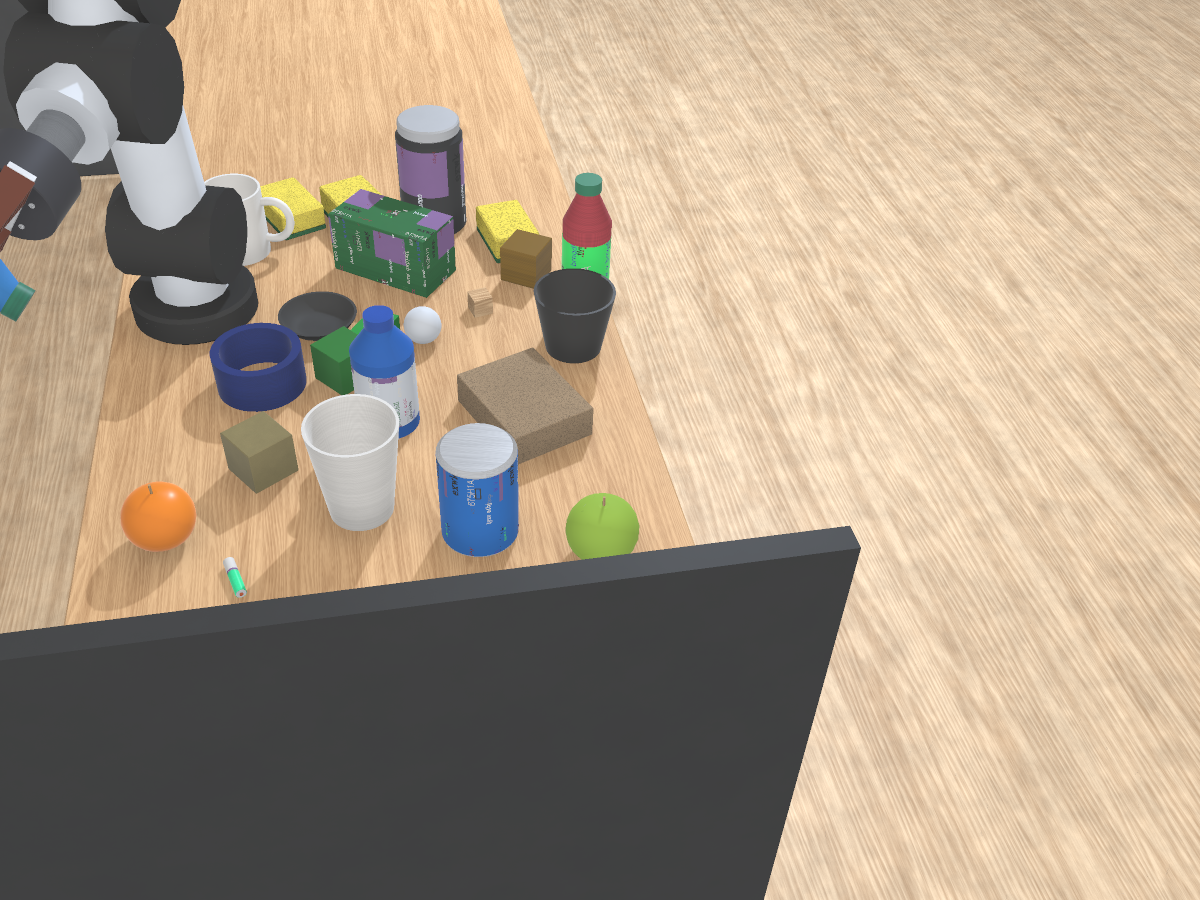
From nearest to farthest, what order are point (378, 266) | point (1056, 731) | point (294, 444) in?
point (294, 444) < point (378, 266) < point (1056, 731)

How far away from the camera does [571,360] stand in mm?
1318

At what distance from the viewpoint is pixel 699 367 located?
241.1cm

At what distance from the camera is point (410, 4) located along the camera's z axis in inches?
81.71

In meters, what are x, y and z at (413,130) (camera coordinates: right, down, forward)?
(-0.226, -0.387, 1.405)

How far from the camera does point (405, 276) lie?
1.399 m

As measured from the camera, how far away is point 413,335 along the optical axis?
1315mm

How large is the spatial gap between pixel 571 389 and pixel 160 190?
0.475 m

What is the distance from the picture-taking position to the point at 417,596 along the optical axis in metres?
0.698

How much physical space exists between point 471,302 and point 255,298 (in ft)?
0.826

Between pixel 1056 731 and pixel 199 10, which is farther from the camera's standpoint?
pixel 199 10

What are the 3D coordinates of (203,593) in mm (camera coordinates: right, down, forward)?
(-359, 130, 1051)

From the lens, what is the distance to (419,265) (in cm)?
137.8

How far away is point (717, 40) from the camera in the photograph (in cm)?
365.5

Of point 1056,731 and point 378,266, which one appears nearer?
point 378,266

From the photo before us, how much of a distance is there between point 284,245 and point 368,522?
52.9 cm

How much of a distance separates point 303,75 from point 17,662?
1.396 m

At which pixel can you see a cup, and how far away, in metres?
[356,476], 1.055 metres
